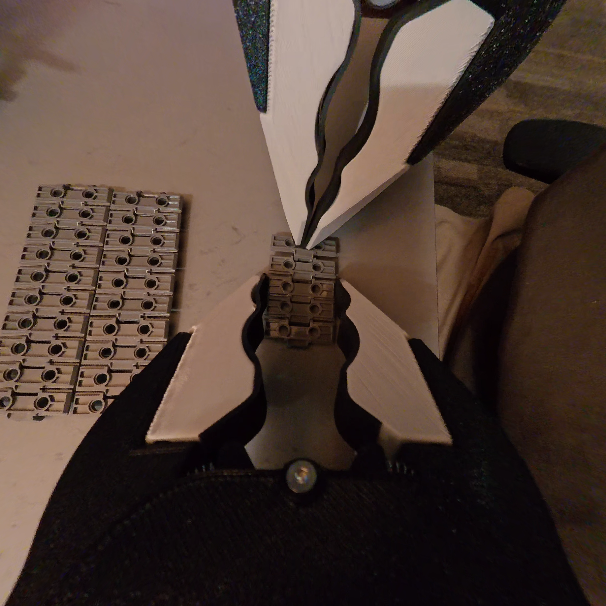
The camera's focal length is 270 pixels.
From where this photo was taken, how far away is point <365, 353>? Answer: ~8.6 cm
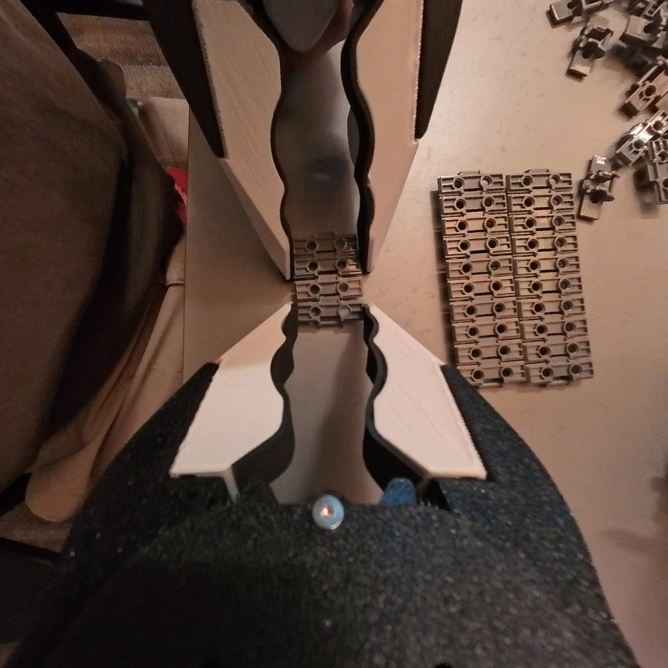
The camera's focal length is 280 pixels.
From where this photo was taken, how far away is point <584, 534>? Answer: ~15.9 cm
